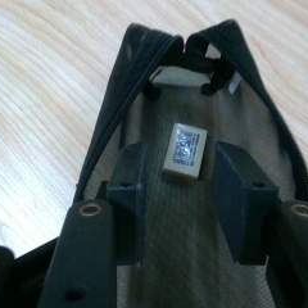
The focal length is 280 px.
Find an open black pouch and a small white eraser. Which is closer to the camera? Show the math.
Open black pouch: pixel (138, 84), depth ≈ 12.3 cm
Small white eraser: pixel (185, 150), depth ≈ 17.9 cm
Compare the depths: 12.3 < 17.9
Closer: open black pouch
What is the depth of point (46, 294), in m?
0.05
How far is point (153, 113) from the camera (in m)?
0.20
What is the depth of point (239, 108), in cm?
19.9
